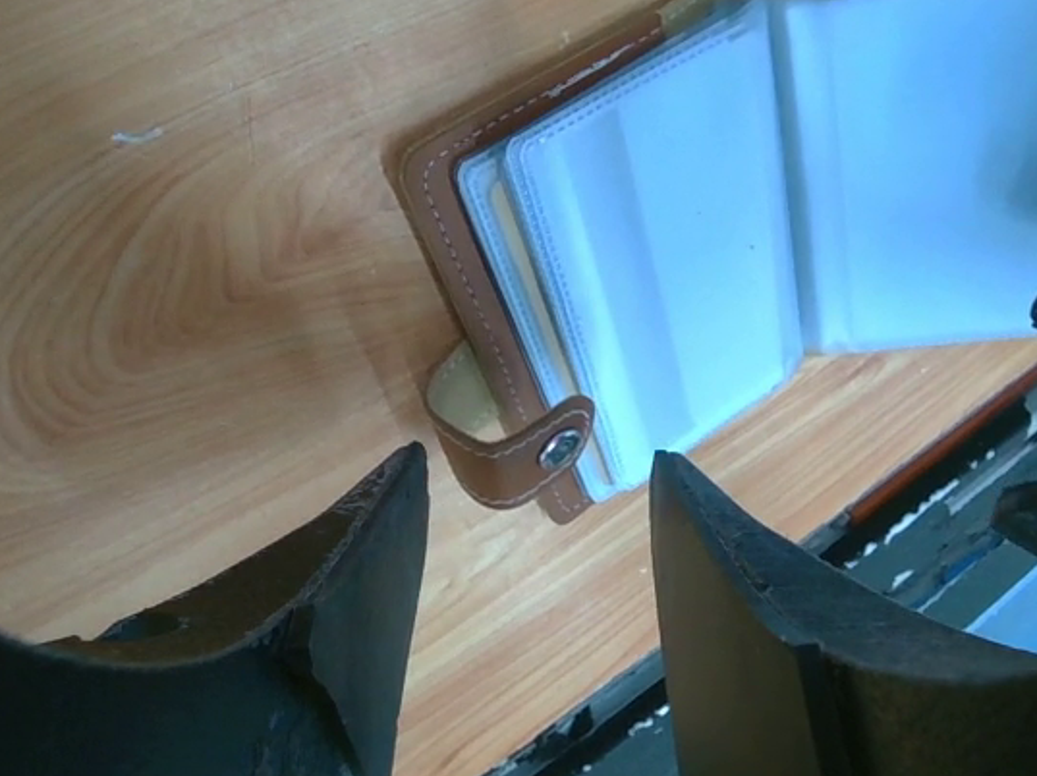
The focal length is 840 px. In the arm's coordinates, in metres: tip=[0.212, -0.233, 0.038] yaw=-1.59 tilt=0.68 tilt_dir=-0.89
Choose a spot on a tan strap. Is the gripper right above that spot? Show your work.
Tan strap: pixel (504, 466)
Spot straight below the gripper: (524, 453)
Error right in the picture ≈ -0.003 m
Error up in the picture ≈ -0.002 m
Picture right, in the arm's axes = (cos(yaw), sin(yaw)) = (cos(-1.59), sin(-1.59)) = (-0.019, -1.000)
Picture up, in the arm's axes = (-sin(yaw), cos(yaw)) = (1.000, -0.019)
Move = error right × picture right + error up × picture up = -0.003 × (-0.019, -1.000) + (-0.002) × (1.000, -0.019) = (-0.002, 0.003) m
New position = tip + move = (0.212, -0.233) + (-0.002, 0.003) = (0.210, -0.230) m
Length of the move = √((-0.002)² + 0.003²) = 0.004 m
Lined up (within 0.02 m)? 0.004 < 0.02, so yes
